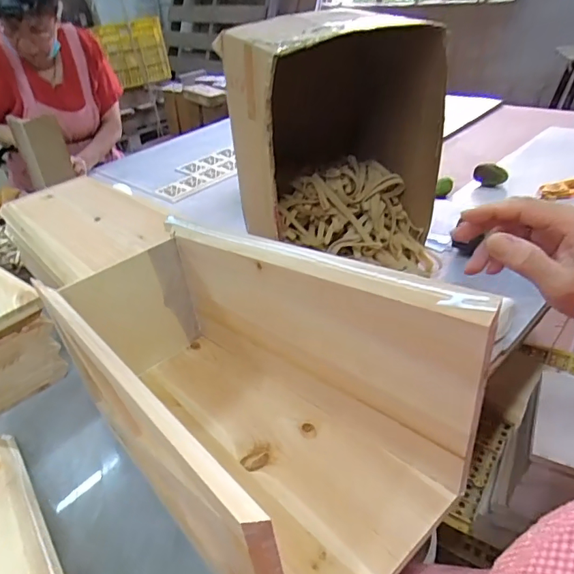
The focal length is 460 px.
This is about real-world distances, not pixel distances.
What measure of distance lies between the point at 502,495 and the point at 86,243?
78.5 cm

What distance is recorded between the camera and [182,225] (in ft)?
2.026

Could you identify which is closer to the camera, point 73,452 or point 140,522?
point 140,522

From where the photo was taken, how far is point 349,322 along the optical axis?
1.552ft

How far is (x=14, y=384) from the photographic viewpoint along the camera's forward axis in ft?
2.062

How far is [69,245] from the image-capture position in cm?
73.6

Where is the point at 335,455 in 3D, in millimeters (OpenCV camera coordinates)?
(54, 197, 534)

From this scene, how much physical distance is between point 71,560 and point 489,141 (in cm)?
145.9

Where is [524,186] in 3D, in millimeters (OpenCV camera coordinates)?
(559, -234, 1170)

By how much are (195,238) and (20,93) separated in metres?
1.037

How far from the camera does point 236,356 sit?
660 mm

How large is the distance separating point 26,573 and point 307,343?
13.38 inches

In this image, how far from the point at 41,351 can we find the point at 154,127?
2.199 meters

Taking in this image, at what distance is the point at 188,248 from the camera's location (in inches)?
24.21

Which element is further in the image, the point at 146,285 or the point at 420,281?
the point at 146,285

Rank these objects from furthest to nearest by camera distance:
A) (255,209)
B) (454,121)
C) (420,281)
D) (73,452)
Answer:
(454,121)
(255,209)
(73,452)
(420,281)

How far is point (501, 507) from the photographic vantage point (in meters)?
0.757

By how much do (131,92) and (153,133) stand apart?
9.46 inches

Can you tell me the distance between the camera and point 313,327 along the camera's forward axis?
1.689ft

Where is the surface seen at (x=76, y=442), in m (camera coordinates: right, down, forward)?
(-0.278, 0.205, 0.577)

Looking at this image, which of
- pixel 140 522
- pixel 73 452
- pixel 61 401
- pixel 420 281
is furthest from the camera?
pixel 61 401

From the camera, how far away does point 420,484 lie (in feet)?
1.613

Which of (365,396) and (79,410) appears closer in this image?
(365,396)
